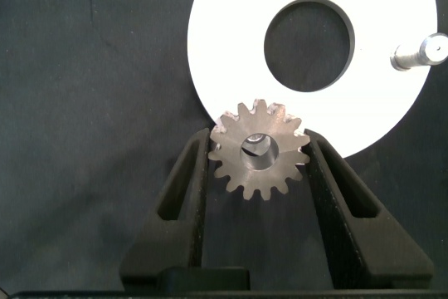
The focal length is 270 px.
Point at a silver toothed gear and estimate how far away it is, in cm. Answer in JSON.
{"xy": [266, 132], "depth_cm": 10.6}
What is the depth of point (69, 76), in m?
0.169
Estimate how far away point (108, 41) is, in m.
0.163
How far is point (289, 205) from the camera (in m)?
0.178
